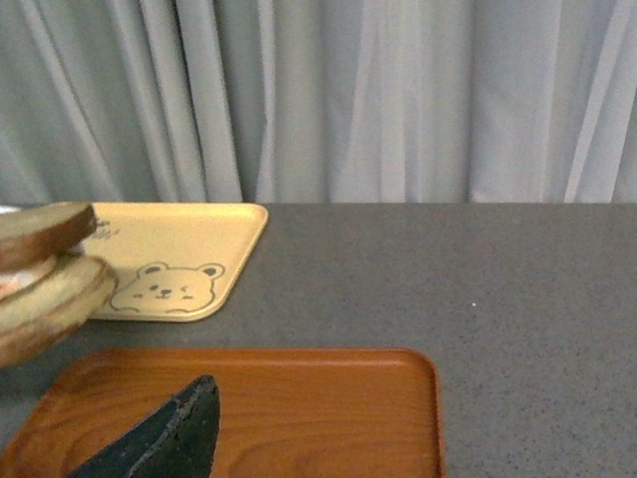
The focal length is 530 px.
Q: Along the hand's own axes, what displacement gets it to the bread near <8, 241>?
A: left 0.259 m, down 0.082 m, forward 0.228 m
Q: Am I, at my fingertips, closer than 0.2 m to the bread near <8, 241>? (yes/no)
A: no
